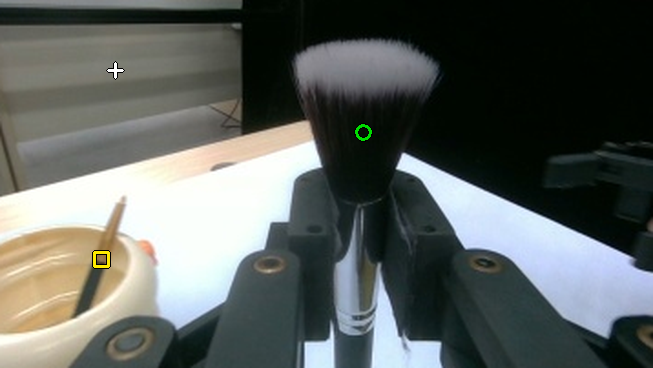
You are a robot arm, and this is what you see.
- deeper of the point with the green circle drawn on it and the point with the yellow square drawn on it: the point with the yellow square drawn on it
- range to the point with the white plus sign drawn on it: 142.3 cm
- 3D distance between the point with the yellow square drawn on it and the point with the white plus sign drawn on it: 144.5 cm
